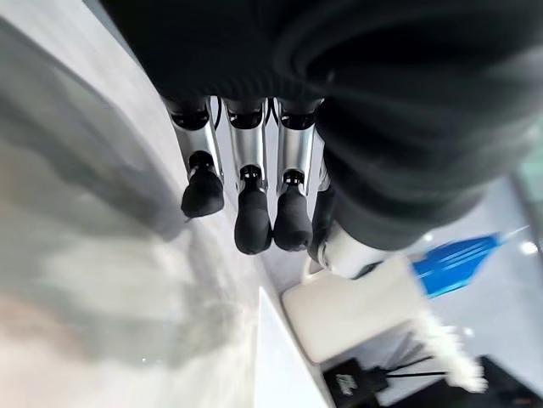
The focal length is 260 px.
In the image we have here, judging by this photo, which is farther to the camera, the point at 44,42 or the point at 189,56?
the point at 44,42

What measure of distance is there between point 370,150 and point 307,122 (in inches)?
2.47

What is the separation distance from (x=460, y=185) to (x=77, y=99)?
159 mm

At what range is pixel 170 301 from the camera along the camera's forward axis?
4.87 inches

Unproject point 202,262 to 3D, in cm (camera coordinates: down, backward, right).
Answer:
(2.5, -16.2, -4.6)

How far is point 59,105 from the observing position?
0.311ft

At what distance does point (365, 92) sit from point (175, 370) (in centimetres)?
11.9

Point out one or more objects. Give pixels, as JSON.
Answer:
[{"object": "cup", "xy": [356, 310]}]

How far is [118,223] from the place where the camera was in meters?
0.116

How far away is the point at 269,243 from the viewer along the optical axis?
13.6 centimetres

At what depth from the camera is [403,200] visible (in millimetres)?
70

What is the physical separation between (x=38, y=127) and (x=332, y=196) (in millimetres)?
102

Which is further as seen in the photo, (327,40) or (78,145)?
(78,145)

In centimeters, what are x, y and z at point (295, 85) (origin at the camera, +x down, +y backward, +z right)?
(-3.5, -6.9, 0.5)

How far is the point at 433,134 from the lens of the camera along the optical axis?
0.181ft

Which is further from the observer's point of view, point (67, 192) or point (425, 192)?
point (67, 192)

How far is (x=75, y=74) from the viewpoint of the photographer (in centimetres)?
11.4

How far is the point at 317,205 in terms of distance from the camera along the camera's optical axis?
0.129 metres
